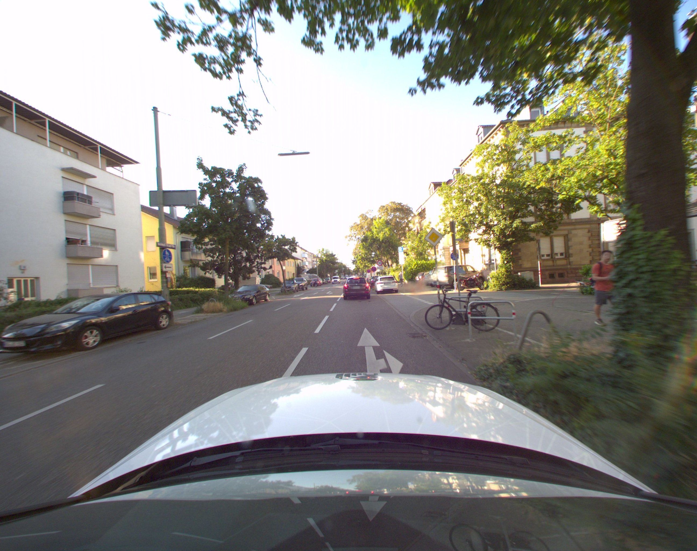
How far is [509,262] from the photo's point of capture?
1847 cm

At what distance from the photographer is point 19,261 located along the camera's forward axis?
14579mm

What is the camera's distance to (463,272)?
2153 cm

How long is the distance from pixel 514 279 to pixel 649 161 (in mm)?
17607

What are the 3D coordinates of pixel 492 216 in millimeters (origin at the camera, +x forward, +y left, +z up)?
(16461, -8769, 3571)

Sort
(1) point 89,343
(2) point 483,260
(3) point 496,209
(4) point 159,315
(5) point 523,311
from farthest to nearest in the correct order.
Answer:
(2) point 483,260
(3) point 496,209
(4) point 159,315
(5) point 523,311
(1) point 89,343

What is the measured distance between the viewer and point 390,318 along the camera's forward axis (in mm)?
9247

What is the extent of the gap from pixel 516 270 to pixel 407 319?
54.8ft

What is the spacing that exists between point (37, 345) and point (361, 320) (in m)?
8.21

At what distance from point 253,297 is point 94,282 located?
1196 cm

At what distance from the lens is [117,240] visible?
68.0 feet

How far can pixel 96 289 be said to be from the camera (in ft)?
59.6

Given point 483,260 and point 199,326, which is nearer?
point 199,326

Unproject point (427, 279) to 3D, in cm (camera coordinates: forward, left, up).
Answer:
(2764, -781, -53)

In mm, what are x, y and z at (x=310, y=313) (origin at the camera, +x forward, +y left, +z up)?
(11093, 1824, -1639)

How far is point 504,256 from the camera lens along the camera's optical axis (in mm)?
18457

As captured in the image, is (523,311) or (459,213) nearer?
(523,311)

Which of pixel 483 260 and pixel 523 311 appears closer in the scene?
pixel 523 311

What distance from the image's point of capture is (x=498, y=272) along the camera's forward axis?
60.6 feet

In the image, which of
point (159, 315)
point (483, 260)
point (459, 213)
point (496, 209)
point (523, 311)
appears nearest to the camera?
point (523, 311)

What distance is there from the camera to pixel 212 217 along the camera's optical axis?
45.3 ft

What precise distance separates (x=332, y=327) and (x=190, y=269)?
28.9 m

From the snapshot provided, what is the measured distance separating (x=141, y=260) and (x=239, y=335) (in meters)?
22.2
